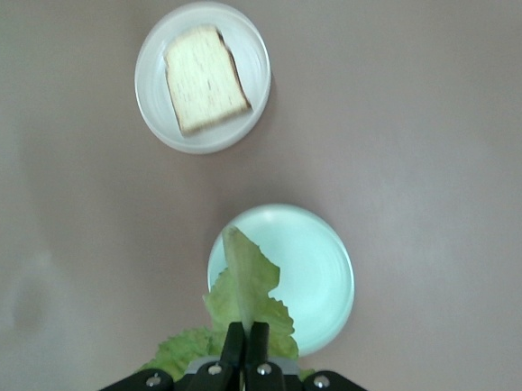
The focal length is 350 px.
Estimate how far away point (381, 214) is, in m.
0.461
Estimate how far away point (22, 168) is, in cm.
57.4
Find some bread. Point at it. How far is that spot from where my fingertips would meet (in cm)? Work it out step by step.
Where the fingertips would meet: at (250, 344), depth ≈ 16.4 cm
Bread: at (206, 90), depth ≈ 48.7 cm
Ahead = object depth − fingertip depth = 48.7 − 16.4 = 32.3 cm
Right of the fingertips ≈ -8.4 cm
Down from the fingertips ≈ -23.8 cm
Distance = √(ahead² + right² + down²) = √(32.3² + (-8.4)² + (-23.8)²) = 41.0 cm
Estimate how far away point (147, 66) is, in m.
0.499
